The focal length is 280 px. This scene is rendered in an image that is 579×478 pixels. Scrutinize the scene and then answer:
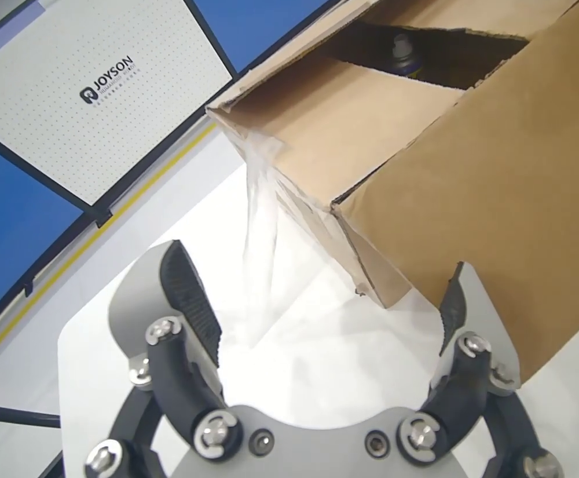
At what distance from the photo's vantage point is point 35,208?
6.294ft

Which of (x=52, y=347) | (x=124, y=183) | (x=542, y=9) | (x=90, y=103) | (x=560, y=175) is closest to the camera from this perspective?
(x=560, y=175)

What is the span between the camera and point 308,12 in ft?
8.094

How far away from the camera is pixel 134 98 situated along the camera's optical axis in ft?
6.568

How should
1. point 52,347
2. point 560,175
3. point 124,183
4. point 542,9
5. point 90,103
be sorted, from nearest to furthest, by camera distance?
point 560,175 < point 542,9 < point 52,347 < point 90,103 < point 124,183

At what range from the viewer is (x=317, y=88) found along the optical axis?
23.9 cm

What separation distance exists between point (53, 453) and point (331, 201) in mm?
1744

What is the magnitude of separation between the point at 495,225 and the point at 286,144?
146 millimetres

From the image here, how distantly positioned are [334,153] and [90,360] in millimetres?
475

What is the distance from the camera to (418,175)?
0.460 ft

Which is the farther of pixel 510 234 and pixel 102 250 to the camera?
pixel 102 250

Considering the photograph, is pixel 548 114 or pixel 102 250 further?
pixel 102 250

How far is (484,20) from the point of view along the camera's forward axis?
0.188m

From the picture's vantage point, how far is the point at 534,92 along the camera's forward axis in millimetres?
136

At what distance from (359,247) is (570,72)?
16.0cm

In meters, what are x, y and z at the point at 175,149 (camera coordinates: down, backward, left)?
(-0.719, -2.328, 0.922)

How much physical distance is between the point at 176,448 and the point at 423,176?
350 millimetres

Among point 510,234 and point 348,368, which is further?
point 348,368

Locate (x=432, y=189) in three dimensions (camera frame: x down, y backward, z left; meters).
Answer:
(-0.026, -0.139, -0.074)

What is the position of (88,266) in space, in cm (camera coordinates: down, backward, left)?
(18.5, -190.1, 132.9)

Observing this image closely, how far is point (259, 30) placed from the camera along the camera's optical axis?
2294 mm

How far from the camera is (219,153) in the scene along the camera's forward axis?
196.9cm

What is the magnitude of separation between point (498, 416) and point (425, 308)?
18.6 cm
